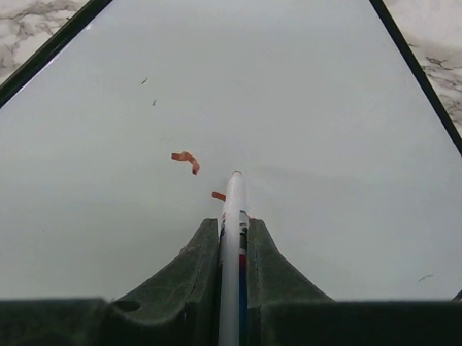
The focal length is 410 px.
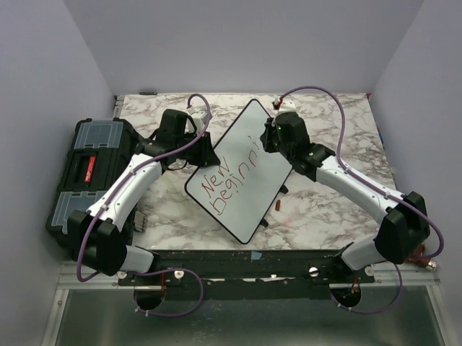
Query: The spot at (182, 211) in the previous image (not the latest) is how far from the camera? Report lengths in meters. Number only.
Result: 0.209
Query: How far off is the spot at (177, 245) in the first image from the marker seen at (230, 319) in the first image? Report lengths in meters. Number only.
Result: 0.116
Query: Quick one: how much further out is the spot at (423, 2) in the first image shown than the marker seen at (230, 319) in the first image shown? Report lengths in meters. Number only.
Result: 0.265
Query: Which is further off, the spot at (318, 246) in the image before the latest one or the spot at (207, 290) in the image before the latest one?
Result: spot at (318, 246) in the image before the latest one
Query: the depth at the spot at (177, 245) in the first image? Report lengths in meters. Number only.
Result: 0.213
